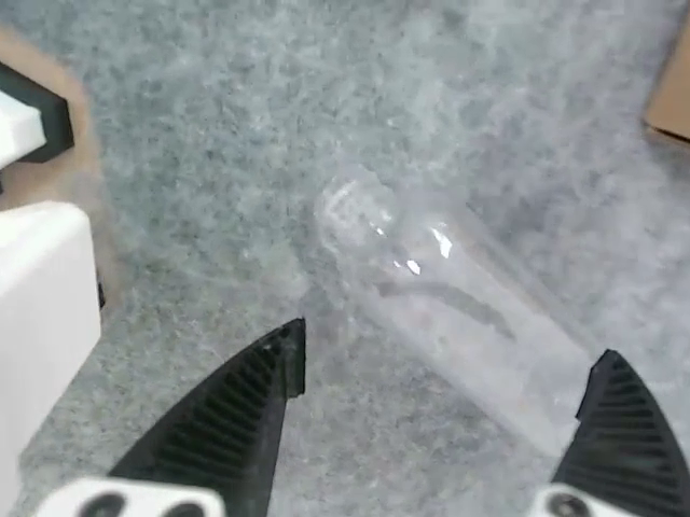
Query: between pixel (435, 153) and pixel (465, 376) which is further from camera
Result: Pixel (465, 376) sits farther back.
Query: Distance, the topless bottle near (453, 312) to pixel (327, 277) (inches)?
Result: Roughly 1.9 inches in a straight line.
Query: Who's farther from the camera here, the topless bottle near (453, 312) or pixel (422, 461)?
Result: Pixel (422, 461), I'd say.
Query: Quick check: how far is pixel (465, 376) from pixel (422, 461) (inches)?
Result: 1.7 inches
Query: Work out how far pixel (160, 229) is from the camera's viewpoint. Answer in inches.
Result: It's 6.0 inches away.
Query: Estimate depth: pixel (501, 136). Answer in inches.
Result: Close to 5.9 inches.
